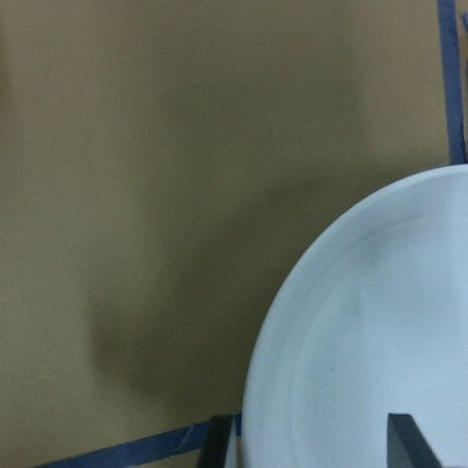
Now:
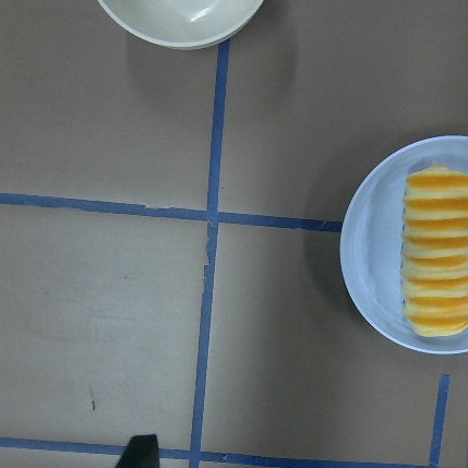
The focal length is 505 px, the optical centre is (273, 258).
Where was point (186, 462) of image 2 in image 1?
out of view
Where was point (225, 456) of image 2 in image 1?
out of view
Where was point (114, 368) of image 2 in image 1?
out of view
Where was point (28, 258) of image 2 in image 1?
out of view
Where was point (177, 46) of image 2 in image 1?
out of view
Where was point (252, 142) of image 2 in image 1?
[87, 291]
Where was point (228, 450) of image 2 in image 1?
out of view
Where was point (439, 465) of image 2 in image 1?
out of view
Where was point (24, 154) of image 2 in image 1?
out of view
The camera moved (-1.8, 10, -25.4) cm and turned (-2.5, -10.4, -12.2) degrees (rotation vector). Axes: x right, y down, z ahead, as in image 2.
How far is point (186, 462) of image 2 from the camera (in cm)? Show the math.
In image 1: out of view, so can't triangulate
Depth by eye ≈ 50.6 cm
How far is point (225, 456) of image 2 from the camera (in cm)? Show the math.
In image 1: out of view, so can't triangulate
Depth by eye ≈ 50.6 cm
